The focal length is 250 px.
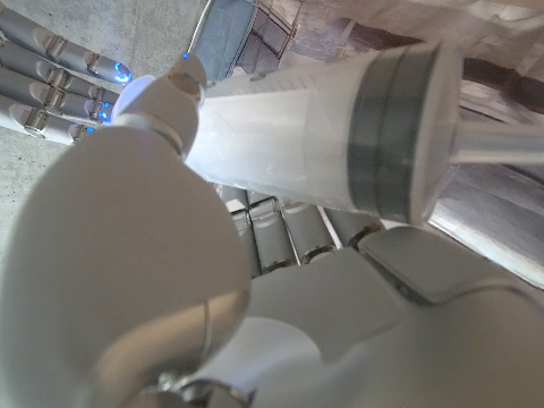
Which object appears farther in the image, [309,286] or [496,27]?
[496,27]

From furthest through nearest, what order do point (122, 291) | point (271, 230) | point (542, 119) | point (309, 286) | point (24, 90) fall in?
point (542, 119)
point (24, 90)
point (271, 230)
point (309, 286)
point (122, 291)

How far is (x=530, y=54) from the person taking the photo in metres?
0.392

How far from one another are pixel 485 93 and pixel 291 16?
455 mm

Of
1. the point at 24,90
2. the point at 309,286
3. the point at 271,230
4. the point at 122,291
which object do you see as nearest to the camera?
the point at 122,291

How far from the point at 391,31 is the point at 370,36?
36 mm

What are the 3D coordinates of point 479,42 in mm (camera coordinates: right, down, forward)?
(327, -234, 423)

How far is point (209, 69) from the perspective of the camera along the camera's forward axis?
0.783 meters

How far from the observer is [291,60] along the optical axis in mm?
654

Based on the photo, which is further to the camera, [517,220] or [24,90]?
[517,220]

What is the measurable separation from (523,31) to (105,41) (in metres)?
0.886

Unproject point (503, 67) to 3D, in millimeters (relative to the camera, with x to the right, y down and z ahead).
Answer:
(347, -188, 404)

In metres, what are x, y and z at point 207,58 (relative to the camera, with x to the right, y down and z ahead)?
(-0.196, -0.406, 0.770)

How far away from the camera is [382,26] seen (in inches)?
19.29

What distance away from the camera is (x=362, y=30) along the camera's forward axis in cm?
50.8

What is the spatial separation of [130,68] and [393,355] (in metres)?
0.919

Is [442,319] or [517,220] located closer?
[442,319]

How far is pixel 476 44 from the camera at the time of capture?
1.392ft

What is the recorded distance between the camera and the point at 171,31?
76.4 cm

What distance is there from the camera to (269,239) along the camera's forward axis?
0.378 feet

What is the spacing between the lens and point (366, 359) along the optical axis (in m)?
0.053

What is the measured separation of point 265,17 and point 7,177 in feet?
2.698

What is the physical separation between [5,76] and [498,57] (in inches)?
23.61
